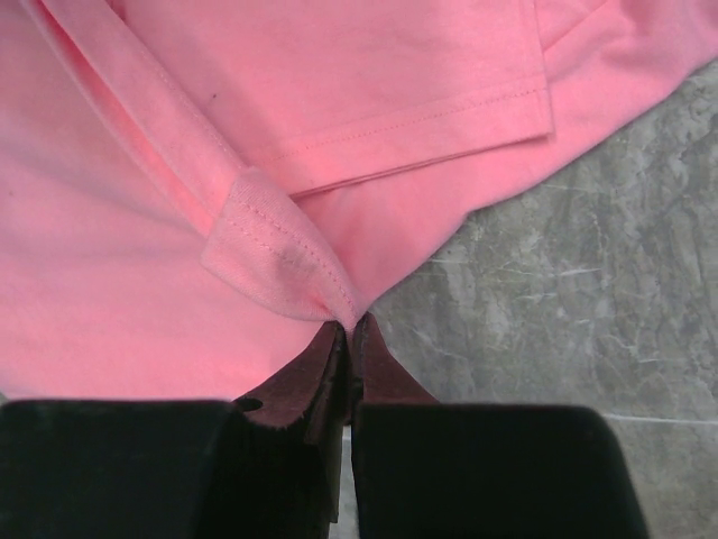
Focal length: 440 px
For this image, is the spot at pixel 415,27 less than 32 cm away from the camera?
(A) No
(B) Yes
B
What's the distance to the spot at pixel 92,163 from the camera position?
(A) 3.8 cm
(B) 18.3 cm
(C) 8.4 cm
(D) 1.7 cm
B
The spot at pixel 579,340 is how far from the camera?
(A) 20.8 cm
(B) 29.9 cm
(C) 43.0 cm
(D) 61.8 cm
A
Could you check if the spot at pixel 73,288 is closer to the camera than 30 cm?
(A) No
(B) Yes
B
